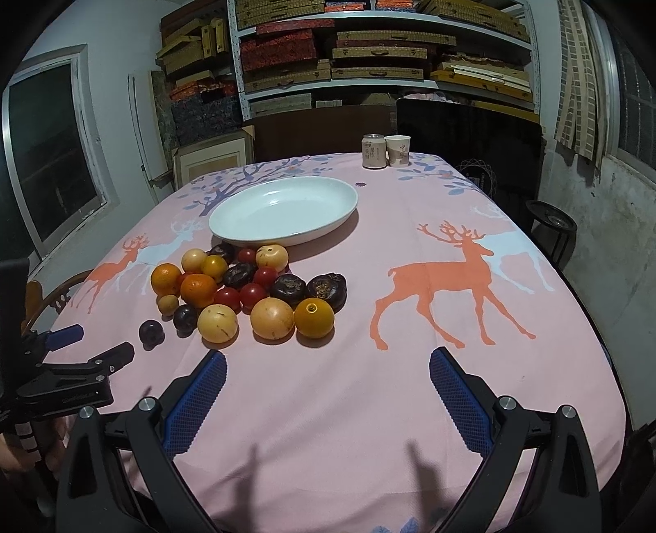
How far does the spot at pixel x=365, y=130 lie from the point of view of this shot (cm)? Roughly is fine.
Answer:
127
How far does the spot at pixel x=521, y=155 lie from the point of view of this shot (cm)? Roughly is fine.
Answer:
109
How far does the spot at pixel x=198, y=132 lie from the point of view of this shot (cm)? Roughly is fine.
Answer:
140
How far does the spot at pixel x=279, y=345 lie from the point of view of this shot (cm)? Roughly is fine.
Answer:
23
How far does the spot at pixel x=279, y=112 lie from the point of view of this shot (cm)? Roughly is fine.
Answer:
130
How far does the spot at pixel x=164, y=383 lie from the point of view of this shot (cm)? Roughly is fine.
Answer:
20
